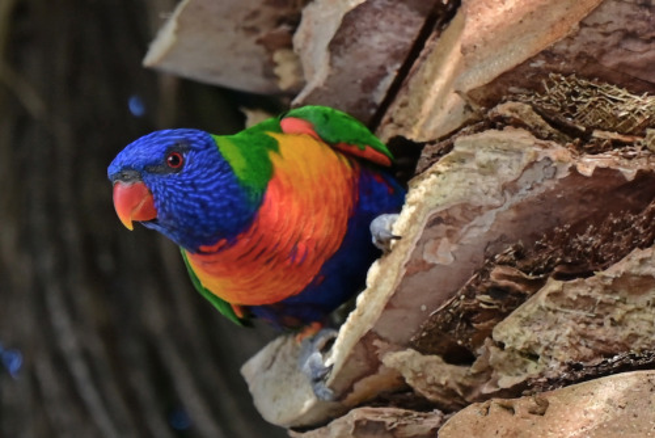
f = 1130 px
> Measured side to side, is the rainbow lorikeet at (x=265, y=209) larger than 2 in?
yep
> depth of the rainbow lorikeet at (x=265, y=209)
45.2 cm
